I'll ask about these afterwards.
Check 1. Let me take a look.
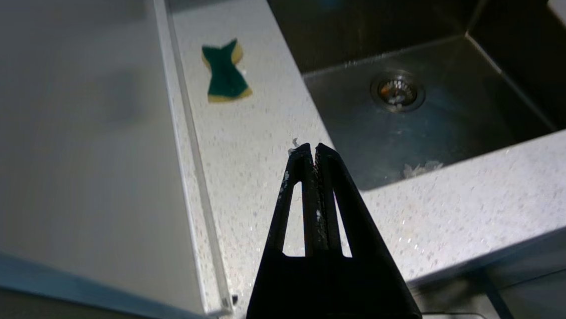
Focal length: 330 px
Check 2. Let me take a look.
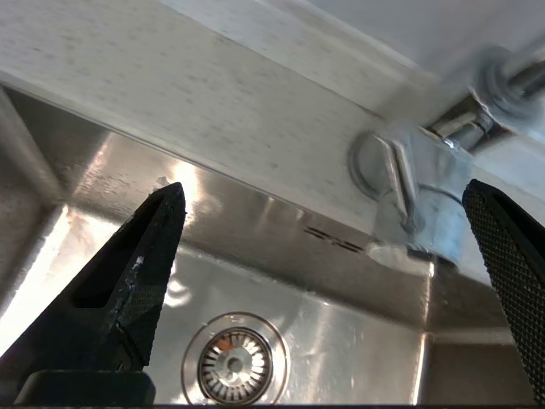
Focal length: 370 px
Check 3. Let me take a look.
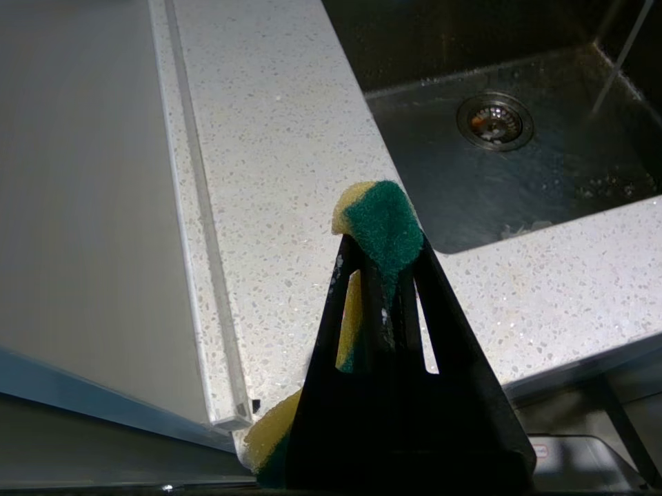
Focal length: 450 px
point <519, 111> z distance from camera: 71.2 cm
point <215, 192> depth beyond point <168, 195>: 7.2 cm
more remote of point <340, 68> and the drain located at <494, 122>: the drain located at <494, 122>
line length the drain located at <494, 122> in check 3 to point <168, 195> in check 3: 56.9 cm
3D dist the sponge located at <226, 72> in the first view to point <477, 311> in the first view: 107.7 cm
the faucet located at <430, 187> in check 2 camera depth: 19.0 cm
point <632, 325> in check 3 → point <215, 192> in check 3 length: 33.7 cm
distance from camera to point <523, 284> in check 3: 33.2 cm
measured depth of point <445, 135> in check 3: 69.6 cm
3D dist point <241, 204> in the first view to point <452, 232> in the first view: 23.0 cm
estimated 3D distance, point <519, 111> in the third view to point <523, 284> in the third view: 48.2 cm
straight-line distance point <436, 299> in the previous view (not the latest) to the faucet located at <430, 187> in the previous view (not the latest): 25.2 cm
